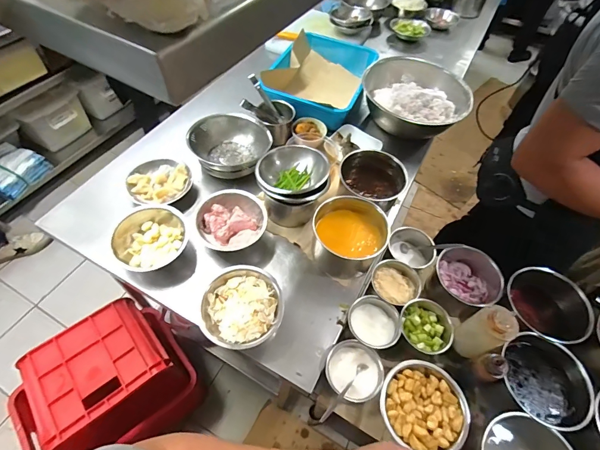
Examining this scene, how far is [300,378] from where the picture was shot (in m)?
0.677

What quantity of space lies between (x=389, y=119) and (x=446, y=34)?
0.758m

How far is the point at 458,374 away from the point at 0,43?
6.191 feet

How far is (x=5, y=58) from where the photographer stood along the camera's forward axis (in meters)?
1.336

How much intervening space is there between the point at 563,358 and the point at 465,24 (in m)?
1.360

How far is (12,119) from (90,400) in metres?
1.312

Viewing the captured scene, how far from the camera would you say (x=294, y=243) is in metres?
0.840

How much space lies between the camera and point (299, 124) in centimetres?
97.3

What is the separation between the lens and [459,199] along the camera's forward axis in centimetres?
188.2

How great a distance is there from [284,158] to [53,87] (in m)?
1.442

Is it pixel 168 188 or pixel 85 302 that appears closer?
pixel 168 188

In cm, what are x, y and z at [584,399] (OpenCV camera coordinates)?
(53.2, 32.6, 63.5)

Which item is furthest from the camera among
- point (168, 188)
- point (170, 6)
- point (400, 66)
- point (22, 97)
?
point (22, 97)

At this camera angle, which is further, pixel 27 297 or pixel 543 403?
pixel 27 297

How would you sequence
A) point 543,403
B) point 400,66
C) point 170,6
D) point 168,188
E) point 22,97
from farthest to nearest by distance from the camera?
point 22,97
point 400,66
point 168,188
point 543,403
point 170,6

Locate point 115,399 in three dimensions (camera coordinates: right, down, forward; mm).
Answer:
(-492, 463, 903)

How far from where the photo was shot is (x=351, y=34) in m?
1.338

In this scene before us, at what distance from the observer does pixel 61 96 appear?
1.635 meters

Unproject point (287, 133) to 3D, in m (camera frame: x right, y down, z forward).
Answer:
(-0.036, -0.267, 0.993)

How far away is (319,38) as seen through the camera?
1.160 metres

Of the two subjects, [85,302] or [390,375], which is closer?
[390,375]

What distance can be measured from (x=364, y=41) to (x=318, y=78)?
314mm

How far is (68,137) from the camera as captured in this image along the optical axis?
1768 millimetres
